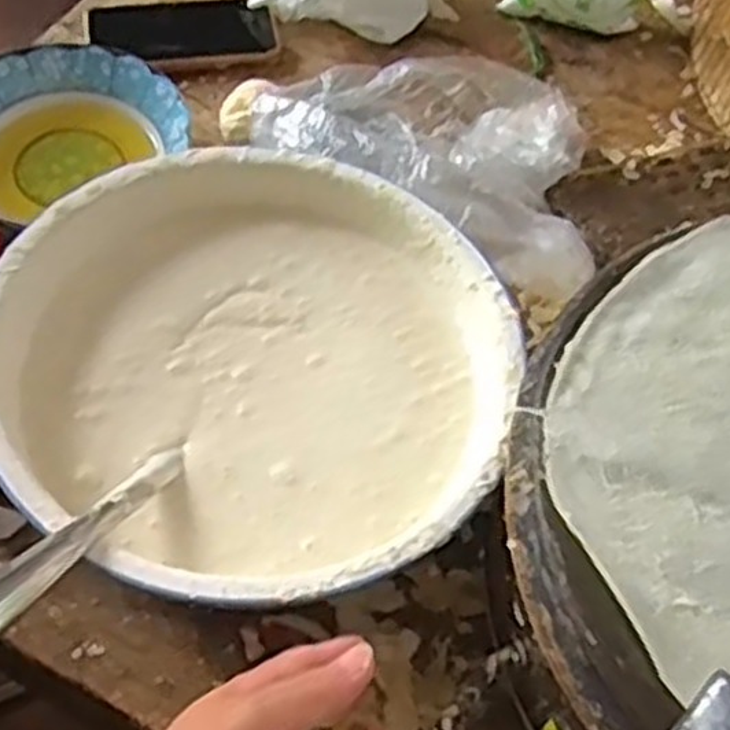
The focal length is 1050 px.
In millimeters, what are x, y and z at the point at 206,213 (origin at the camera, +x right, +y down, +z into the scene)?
(-97, -92, 636)

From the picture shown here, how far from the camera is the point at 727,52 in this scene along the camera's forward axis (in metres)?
0.872

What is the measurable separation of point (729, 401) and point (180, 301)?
305mm

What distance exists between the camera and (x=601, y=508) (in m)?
0.472

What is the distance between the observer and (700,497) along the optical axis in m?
0.476

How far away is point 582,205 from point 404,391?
0.237 metres

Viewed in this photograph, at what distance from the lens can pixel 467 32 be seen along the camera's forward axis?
88.5 cm

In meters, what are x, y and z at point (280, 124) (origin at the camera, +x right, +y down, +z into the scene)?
(-0.057, -0.162, 0.702)

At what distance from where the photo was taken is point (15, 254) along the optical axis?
0.573 meters

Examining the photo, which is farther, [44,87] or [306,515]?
[44,87]

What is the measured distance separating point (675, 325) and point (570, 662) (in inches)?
7.26

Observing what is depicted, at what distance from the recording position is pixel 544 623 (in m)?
0.457

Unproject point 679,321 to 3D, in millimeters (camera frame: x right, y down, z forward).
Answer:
(159, -22, 537)

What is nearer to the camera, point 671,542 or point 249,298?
point 671,542

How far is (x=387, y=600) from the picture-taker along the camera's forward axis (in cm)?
59.3

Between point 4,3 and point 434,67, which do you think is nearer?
point 434,67

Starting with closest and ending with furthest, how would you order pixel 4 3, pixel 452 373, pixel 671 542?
pixel 671 542 → pixel 452 373 → pixel 4 3

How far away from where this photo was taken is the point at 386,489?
0.559 metres

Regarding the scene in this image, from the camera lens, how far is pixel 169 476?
54.5 centimetres

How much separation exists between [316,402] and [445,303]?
10.3 cm

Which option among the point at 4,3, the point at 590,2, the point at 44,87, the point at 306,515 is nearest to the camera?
the point at 306,515

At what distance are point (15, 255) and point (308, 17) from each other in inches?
15.38

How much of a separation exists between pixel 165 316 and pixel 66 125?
0.742 ft
